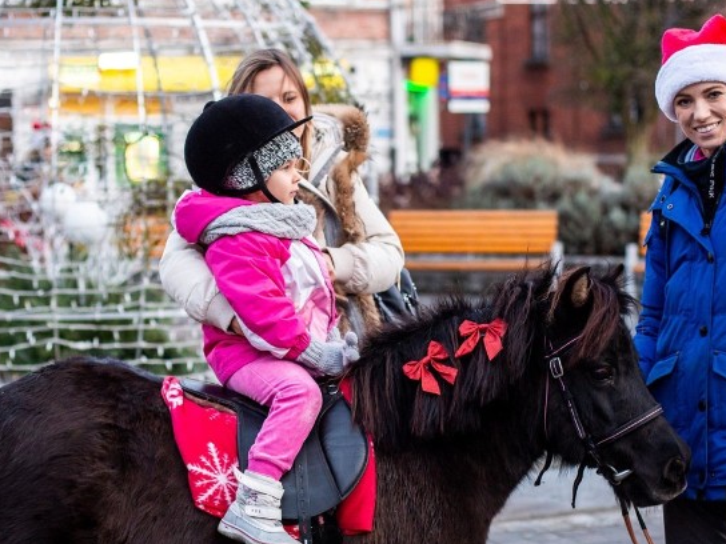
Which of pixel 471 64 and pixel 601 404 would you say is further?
pixel 471 64

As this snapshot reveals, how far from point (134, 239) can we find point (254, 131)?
5076mm

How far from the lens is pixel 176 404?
3.41 meters

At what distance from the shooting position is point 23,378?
3555mm

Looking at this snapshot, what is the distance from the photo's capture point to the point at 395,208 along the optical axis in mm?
19647

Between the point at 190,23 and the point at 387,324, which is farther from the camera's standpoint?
the point at 190,23

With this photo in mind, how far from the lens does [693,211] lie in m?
3.60

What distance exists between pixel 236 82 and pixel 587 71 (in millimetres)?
23136

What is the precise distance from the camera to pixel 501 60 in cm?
3725

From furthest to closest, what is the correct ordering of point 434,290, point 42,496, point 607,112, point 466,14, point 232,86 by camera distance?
point 466,14 → point 607,112 → point 434,290 → point 232,86 → point 42,496

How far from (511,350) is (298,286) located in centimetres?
63

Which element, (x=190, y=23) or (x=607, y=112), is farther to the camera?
(x=607, y=112)

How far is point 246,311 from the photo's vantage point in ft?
11.1

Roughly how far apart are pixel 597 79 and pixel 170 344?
1973 cm

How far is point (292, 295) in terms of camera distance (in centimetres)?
363

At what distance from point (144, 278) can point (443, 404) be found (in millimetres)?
4767

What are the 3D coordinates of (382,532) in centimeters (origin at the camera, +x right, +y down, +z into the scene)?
(5, 67, 339)

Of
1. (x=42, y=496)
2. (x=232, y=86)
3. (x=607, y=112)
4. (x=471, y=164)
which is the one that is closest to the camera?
(x=42, y=496)

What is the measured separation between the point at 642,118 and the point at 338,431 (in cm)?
2381

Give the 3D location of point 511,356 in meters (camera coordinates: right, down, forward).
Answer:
(0.38, 0.22, 3.37)

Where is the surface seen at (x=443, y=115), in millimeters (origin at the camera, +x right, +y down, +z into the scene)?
(2409, -4675, 39578)

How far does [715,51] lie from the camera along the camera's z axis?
3.57 m

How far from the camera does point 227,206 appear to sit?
3515mm
